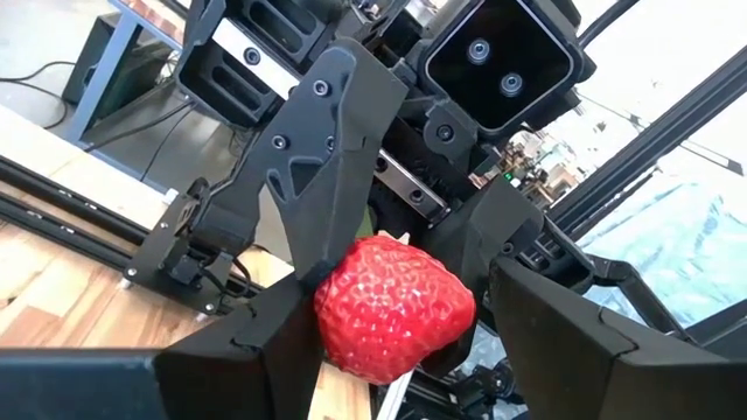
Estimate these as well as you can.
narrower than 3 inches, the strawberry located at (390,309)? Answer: yes
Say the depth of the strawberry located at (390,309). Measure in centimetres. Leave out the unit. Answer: 7.5
